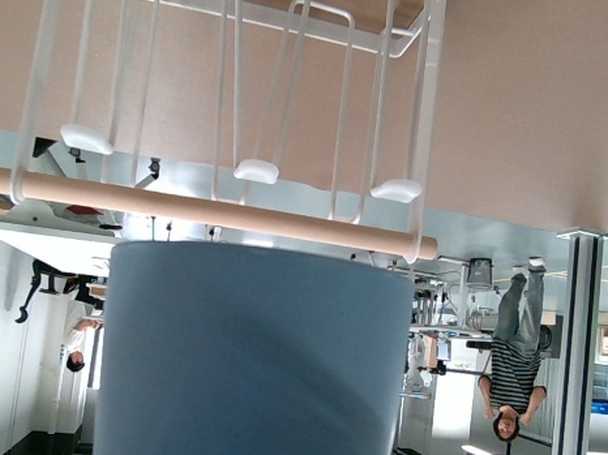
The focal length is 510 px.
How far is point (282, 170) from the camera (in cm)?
71.1
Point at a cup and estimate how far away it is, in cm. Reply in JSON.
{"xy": [245, 424], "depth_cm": 9.3}
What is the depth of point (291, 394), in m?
0.09
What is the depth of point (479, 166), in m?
0.61
